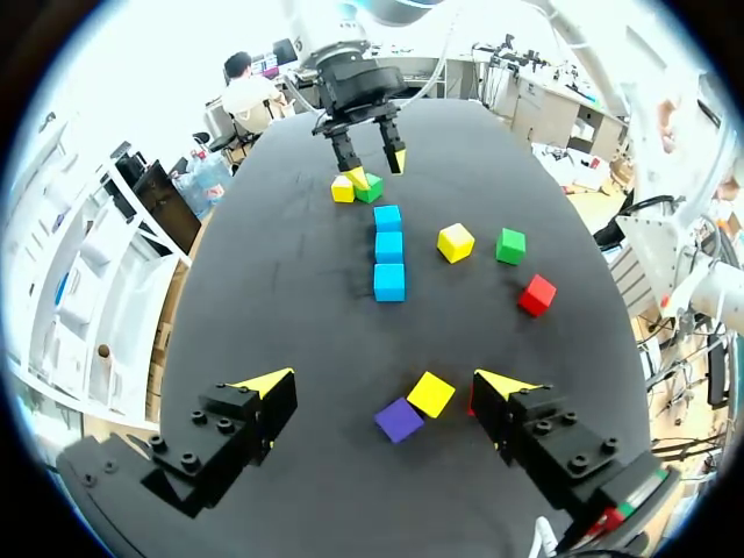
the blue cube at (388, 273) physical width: 30 mm
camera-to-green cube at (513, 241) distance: 261 mm
